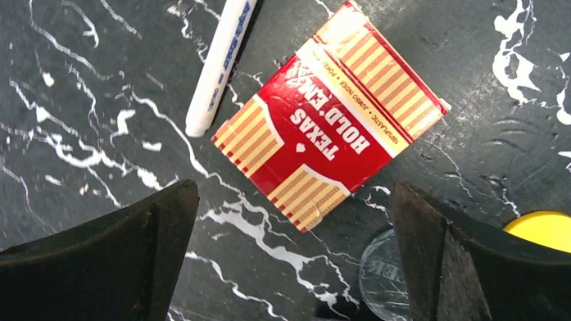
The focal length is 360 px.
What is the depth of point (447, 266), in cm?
9.1
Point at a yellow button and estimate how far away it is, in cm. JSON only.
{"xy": [549, 228], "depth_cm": 17.7}
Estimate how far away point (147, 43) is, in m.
0.184
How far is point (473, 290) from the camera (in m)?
0.078
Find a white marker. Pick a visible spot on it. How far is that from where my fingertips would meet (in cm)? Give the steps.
Where the fingertips would meet: at (291, 189), depth ≈ 14.9 cm
White marker: at (201, 101), depth ≈ 17.6 cm
Forward = object depth − fingertip depth = 17.6 − 14.9 = 2.7 cm
Right of the fingertips ≈ -4.6 cm
Down from the fingertips ≈ -4.0 cm
Total distance = √(forward² + right² + down²) = √(2.7² + (-4.6)² + (-4.0)²) = 6.7 cm
